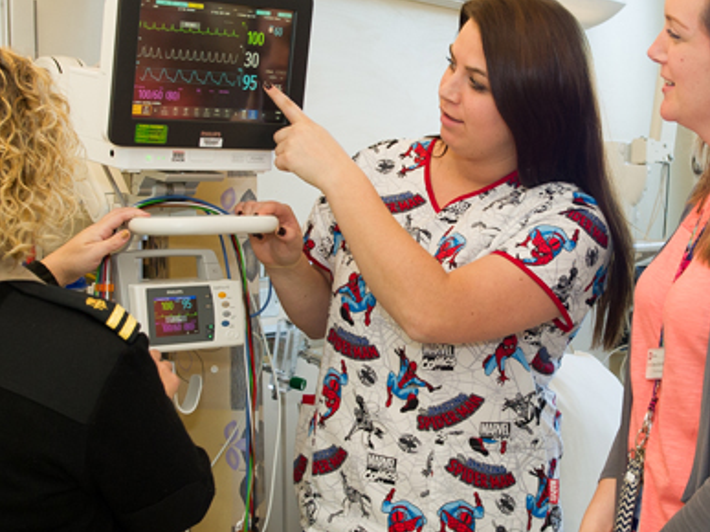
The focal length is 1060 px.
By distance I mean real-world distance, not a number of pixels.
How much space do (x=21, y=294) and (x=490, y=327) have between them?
0.64 m

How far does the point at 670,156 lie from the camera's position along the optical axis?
358 cm

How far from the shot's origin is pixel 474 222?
5.09 ft

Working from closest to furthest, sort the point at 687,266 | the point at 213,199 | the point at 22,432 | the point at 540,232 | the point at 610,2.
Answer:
the point at 22,432
the point at 687,266
the point at 540,232
the point at 213,199
the point at 610,2

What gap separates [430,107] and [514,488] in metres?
1.59

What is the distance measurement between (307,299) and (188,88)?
0.42m

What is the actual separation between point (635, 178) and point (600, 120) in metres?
1.74

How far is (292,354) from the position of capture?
7.60 feet

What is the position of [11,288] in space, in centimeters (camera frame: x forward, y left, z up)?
(106, 34, -2)

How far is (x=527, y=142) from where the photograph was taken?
1.55 m

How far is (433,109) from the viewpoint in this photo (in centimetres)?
293

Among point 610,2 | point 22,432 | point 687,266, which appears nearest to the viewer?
point 22,432

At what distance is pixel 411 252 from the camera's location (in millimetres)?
1417

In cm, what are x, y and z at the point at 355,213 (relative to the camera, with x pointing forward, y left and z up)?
(145, 0, 7)

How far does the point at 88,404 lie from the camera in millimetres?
1045

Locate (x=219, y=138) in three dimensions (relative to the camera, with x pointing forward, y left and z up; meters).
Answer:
(1.51, 0.19, 0.18)

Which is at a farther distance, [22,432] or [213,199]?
[213,199]

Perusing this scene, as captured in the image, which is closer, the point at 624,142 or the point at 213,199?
the point at 213,199

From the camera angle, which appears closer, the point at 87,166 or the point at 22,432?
the point at 22,432

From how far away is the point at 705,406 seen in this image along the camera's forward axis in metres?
1.14

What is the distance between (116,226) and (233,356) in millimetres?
377

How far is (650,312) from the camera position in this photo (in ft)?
4.21

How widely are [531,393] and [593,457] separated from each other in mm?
784
